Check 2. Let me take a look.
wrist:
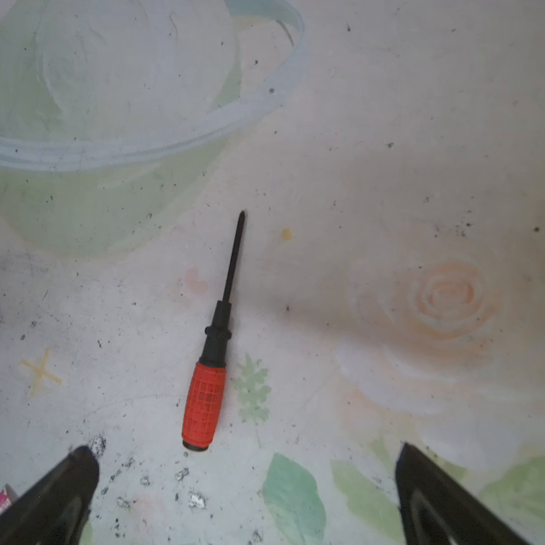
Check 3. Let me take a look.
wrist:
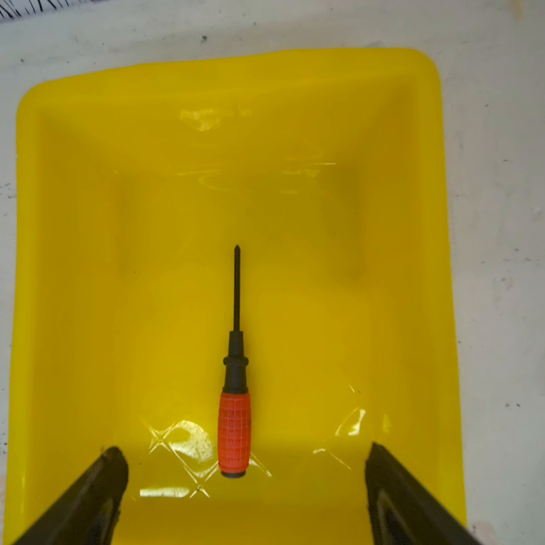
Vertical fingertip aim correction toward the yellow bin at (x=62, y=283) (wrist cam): up
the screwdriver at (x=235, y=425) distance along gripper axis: 0.058 m
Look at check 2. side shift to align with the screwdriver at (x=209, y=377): left: 0.017 m
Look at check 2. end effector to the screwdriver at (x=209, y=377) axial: 0.062 m
